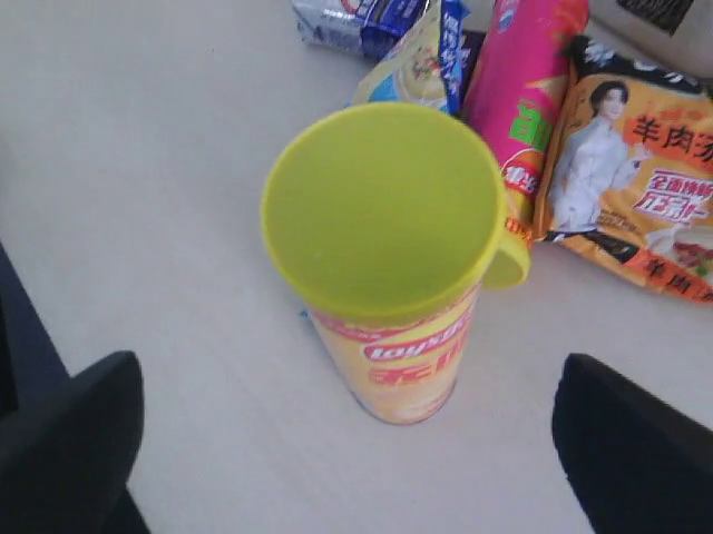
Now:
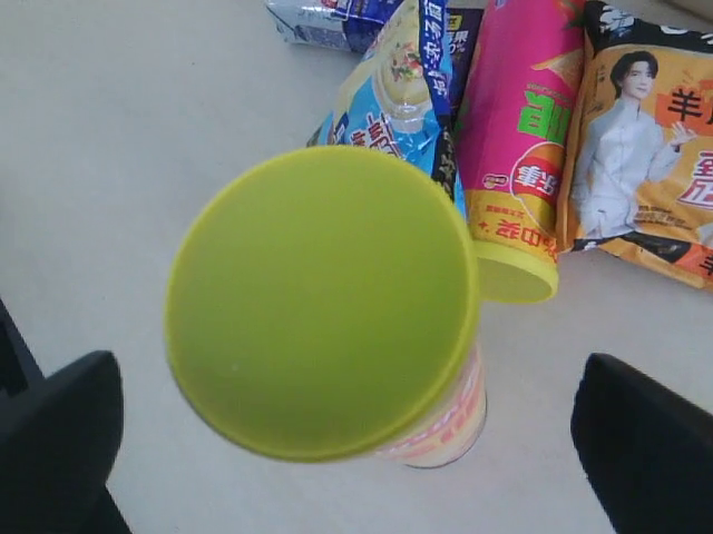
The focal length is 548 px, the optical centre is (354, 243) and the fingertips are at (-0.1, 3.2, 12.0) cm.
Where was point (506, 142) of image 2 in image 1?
[499, 145]
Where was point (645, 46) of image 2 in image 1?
[621, 77]
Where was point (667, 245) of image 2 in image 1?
[621, 246]
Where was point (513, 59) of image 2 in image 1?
[509, 76]
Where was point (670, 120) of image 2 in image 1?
[633, 141]
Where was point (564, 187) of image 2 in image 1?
[542, 187]
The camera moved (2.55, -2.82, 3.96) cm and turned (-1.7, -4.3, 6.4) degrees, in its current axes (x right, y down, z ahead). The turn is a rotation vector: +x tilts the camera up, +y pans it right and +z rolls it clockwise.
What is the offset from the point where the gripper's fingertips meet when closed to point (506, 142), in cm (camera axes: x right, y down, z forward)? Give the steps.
Same point in image 1: (499, 145)
Lens distortion: small
Corrected for the turn = (499, 145) rotated by (1.7, 4.3, -6.4) degrees = (532, 107)
Shift in y = 107 - 142 = -35 px
Pixels from centre = 107 - 243 = -136 px
Depth = (focal length * move down - pixels from centre * move ahead) / shift = (548 * (-2.82) - (-136) * 3.96) / (-35) = (-1545.36 - (-538.56)) / (-35) = -1006.8 / (-35) = 28.8 cm
Right of the camera = (x - centre x) * depth / focal length = (506 - 354) * 28.8 / 548 = 8.0 cm
Down from the camera = (y - centre y) * depth / focal length = (142 - 243) * 28.8 / 548 = -5.3 cm
Offset = (right, down, depth) - fingertips = (8.0, -5.3, 28.8) - (-0.1, 3.2, 12.0) = (8.1, -8.5, 16.8) cm
Between the fingers? no
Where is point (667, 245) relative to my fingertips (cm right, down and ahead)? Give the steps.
Same point in image 1: (621, 246)
Lens distortion: small
Corrected for the turn = (621, 246) rotated by (1.7, 4.3, -6.4) degrees = (672, 196)
Shift in y = 196 - 245 = -49 px
Pixels from centre = 196 - 243 = -47 px
Depth = (focal length * move down - pixels from centre * move ahead) / shift = (548 * (-2.82) - (-47) * 3.96) / (-49) = (-1545.36 - (-186.12)) / (-49) = -1359.24 / (-49) = 27.7 cm
Right of the camera ≈ 15.6 cm
Down from the camera ≈ 0.1 cm
Offset = (right, down, depth) - fingertips = (15.6, 0.1, 27.7) - (-0.1, 3.2, 12.0) = (15.7, -3.1, 15.7) cm
Between the fingers? no
